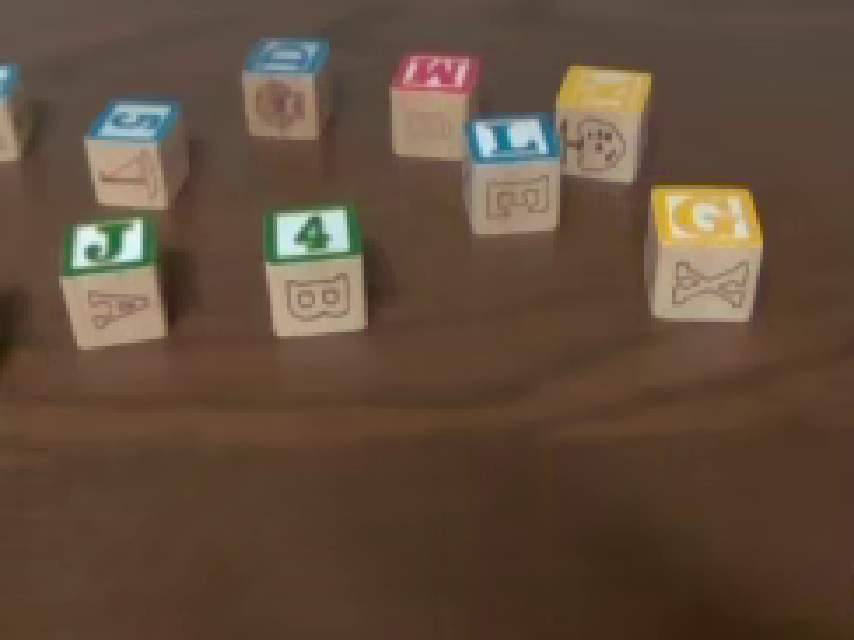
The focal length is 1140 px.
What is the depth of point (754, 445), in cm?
30.9
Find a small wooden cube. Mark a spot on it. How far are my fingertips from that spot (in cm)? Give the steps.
Where the fingertips would meet: pixel (259, 593), depth: about 9.5 cm
Small wooden cube: pixel (705, 239), depth: about 33.8 cm
Forward = object depth - fingertip depth = 33.8 - 9.5 = 24.3 cm
Right of the fingertips: about 13.2 cm
Down from the fingertips: about -1.6 cm
Total distance = sqrt(forward^2 + right^2 + down^2) = sqrt(24.3^2 + 13.2^2 + (-1.6)^2) = 27.7 cm
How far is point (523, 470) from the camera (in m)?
0.310
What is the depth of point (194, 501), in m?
0.313
